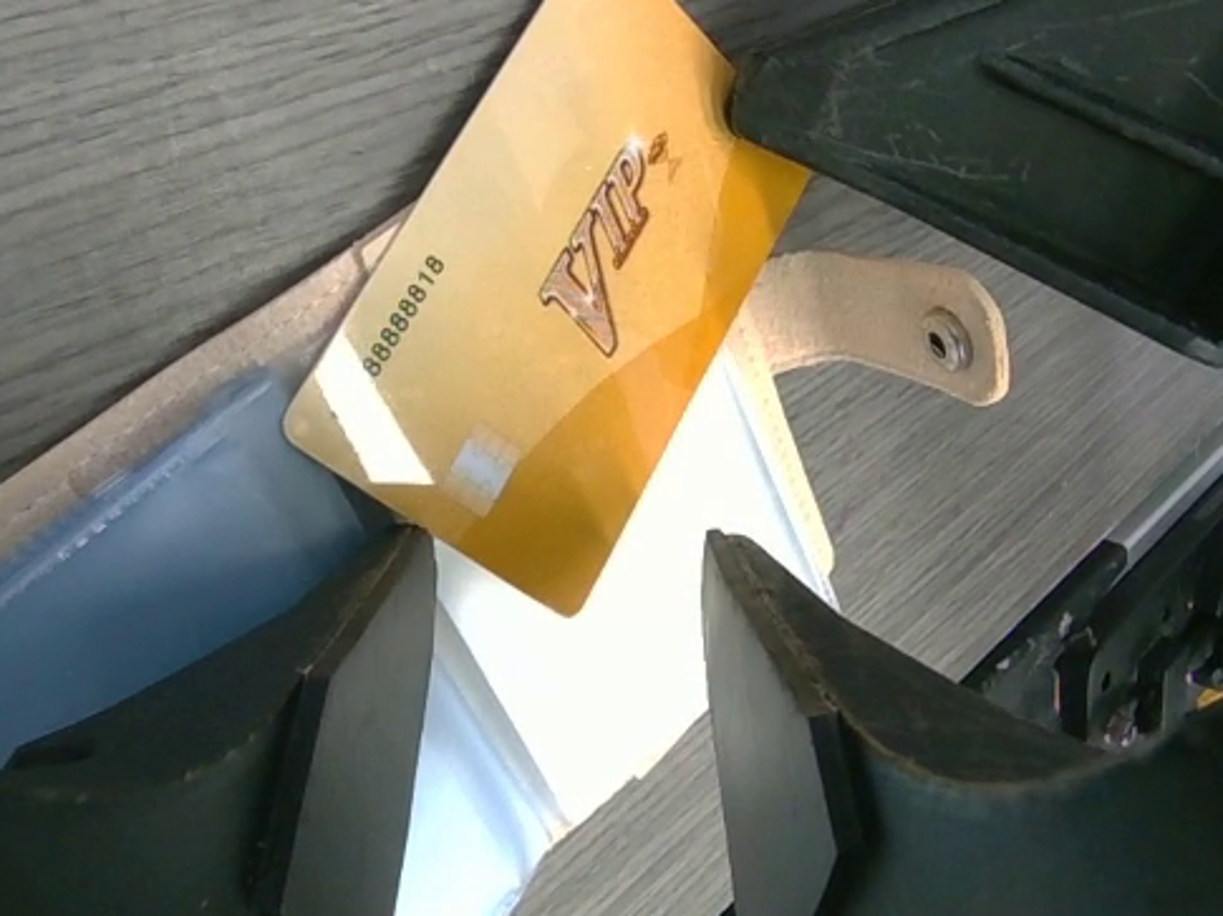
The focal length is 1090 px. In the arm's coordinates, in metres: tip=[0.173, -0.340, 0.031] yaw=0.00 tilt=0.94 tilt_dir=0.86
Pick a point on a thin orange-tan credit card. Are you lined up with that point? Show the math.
Thin orange-tan credit card: at (513, 367)
Spot straight below the gripper: (523, 542)
Error right in the image ≈ -0.001 m
Error up in the image ≈ 0.025 m
Image right, in the arm's axes = (cos(yaw), sin(yaw)) = (cos(0.00), sin(0.00)) = (1.000, 0.000)
Image up, in the arm's axes = (-sin(yaw), cos(yaw)) = (0.000, 1.000)
Move = error right * image right + error up * image up = -0.001 * (1.000, 0.000) + 0.025 * (0.000, 1.000) = (-0.001, 0.025) m
Target = tip + move = (0.173, -0.340) + (-0.001, 0.025) = (0.172, -0.315) m
Length of the move = sqrt((-0.001)^2 + 0.025^2) = 0.025 m
Lined up (within 0.02 m)? 0.025 >= 0.02, so no
